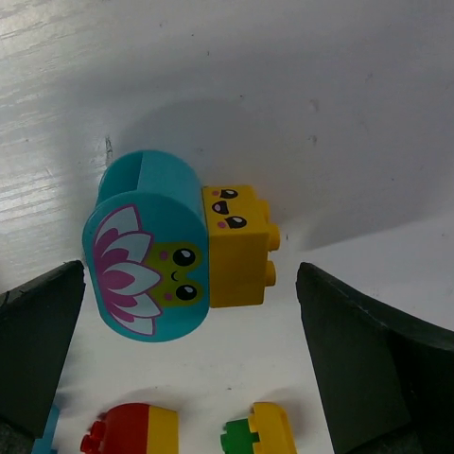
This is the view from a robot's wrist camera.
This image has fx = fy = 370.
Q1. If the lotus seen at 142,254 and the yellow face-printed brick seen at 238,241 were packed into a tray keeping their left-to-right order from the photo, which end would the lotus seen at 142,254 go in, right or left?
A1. Left

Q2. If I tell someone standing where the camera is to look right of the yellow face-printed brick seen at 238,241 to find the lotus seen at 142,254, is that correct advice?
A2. No

